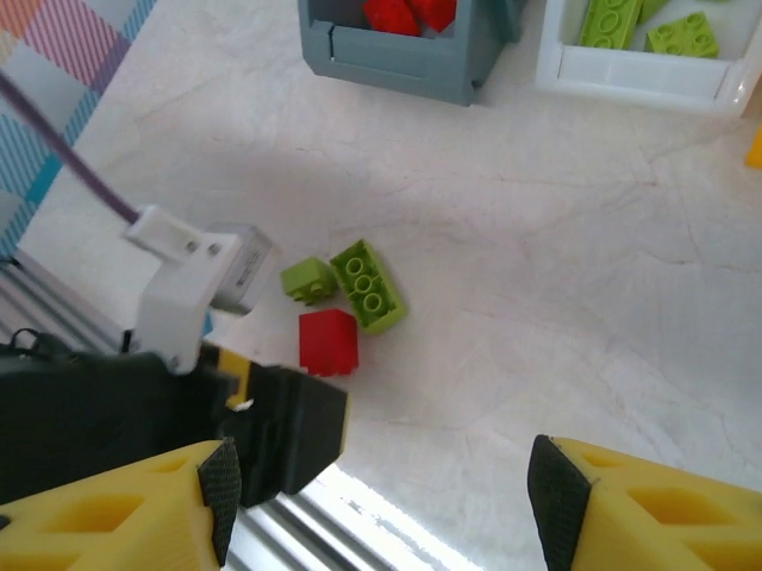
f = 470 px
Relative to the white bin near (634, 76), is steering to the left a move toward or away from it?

away from

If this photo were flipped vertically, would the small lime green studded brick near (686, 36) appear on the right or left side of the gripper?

right

